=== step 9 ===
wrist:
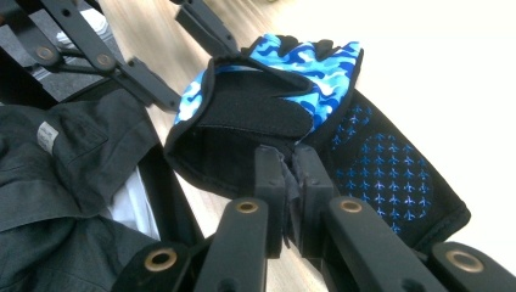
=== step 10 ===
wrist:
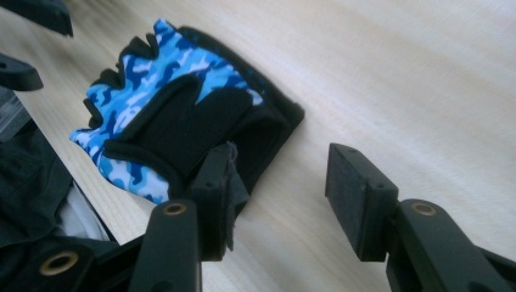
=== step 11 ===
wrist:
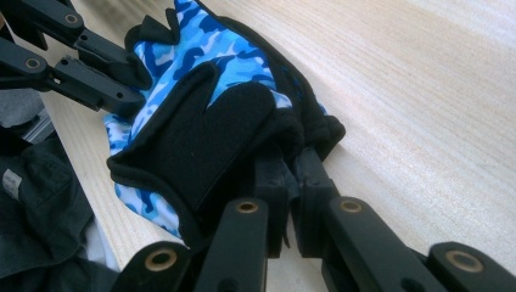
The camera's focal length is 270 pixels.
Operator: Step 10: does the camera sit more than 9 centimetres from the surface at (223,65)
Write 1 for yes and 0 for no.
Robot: 1
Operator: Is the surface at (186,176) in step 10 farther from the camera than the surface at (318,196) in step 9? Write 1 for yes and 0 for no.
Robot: 1
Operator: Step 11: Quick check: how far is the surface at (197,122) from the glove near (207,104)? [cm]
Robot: 0.8
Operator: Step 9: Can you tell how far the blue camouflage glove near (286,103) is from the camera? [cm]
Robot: 10.4
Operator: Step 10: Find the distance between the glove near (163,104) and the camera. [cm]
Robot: 13.9
